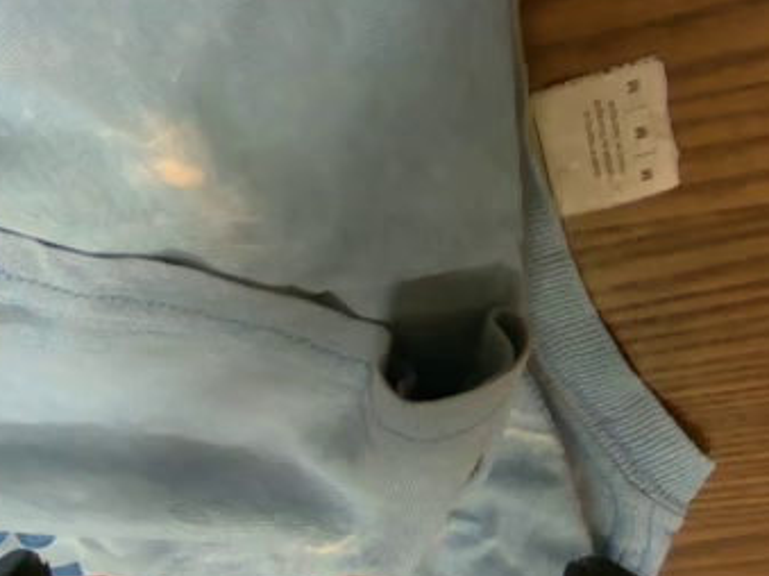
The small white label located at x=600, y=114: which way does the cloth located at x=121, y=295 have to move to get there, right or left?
Right
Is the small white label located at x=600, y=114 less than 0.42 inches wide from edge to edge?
No
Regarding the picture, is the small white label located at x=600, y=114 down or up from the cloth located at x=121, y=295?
Up
